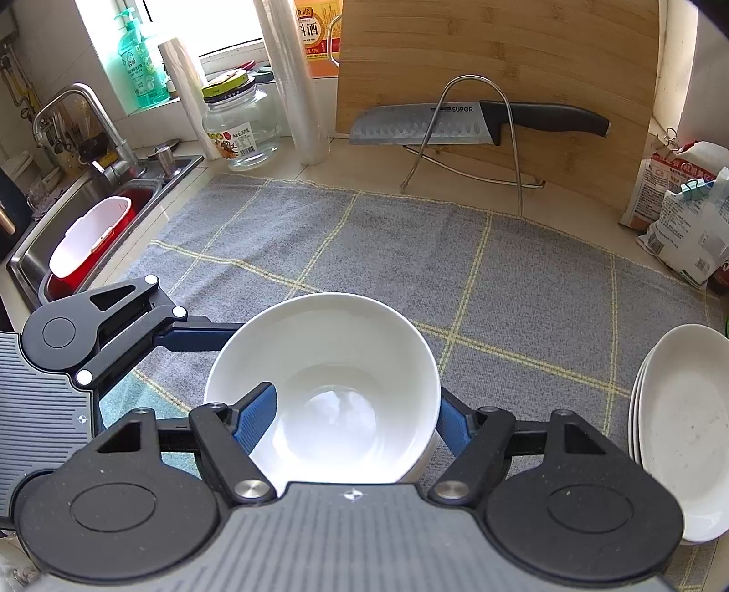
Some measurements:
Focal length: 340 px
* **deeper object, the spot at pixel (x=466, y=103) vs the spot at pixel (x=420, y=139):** the spot at pixel (x=420, y=139)
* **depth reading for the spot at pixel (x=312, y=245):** 36 centimeters
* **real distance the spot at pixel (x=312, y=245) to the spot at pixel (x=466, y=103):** 22 centimeters
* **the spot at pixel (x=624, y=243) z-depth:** 29 centimeters
